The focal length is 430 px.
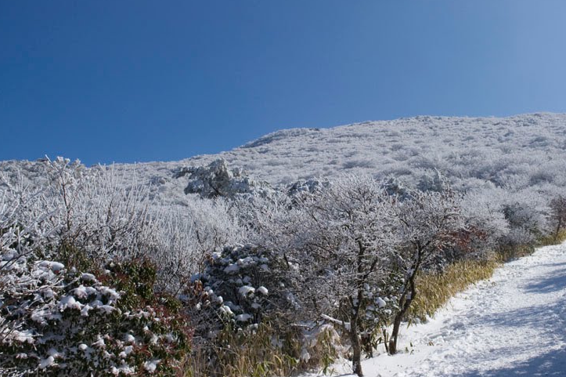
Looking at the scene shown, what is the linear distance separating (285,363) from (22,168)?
27.9 meters

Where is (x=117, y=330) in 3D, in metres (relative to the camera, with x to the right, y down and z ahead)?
(-1.56, 1.36, 4.30)

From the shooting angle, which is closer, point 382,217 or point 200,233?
point 382,217

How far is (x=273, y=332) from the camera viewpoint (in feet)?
20.7

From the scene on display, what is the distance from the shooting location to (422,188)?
21.1m

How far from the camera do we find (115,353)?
13.5 ft

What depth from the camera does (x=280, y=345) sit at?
6.05 meters

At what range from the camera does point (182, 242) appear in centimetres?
824

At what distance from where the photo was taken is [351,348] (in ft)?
21.7

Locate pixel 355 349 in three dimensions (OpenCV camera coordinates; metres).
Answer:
(0.97, 2.12, 5.58)

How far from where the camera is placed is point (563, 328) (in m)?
6.06

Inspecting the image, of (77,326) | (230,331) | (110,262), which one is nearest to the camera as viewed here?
(77,326)

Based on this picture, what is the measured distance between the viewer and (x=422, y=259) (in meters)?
7.02

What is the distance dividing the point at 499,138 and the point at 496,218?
4715 centimetres

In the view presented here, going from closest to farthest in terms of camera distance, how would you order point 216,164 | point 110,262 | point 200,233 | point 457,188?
point 110,262
point 200,233
point 216,164
point 457,188

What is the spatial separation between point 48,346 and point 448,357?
4.77 meters

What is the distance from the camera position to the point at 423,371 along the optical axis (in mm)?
5301

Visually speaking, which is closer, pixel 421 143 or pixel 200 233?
pixel 200 233

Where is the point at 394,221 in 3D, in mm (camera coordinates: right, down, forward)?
(1716, 503, 6377)

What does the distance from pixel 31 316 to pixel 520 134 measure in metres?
64.7

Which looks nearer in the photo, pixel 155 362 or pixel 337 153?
pixel 155 362

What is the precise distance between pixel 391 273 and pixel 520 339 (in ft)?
7.47

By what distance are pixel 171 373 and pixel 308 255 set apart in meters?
2.67
